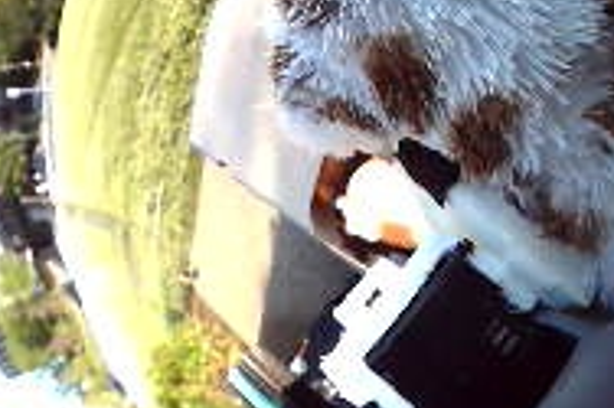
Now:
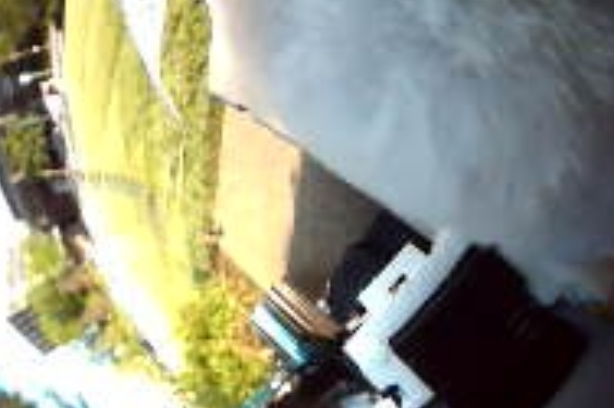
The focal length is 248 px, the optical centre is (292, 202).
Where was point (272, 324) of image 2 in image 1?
[245, 386]
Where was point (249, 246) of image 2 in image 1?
[225, 291]
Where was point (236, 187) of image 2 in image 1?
[214, 231]
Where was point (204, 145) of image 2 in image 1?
[183, 185]
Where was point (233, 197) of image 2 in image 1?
[210, 240]
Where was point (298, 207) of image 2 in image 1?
[276, 255]
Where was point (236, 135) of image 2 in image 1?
[216, 181]
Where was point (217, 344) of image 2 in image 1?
[189, 389]
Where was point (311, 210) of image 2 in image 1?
[288, 259]
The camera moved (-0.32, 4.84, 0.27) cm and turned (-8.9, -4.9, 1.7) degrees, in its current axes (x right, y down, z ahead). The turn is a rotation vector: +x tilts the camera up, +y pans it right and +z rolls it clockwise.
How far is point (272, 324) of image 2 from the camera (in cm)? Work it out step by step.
In image 1: (245, 386)
Lens distortion: too large to triangulate
Estimated depth ≈ 43.4 cm
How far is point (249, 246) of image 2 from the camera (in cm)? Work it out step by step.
In image 1: (225, 291)
Lens distortion: small
Without the rotation = (225, 291) rotated by (8.9, 4.9, -1.7) degrees = (252, 250)
Shift in y = 250 - 246 = 4 px, too small to triangulate
Estimated depth ≈ 183.6 cm
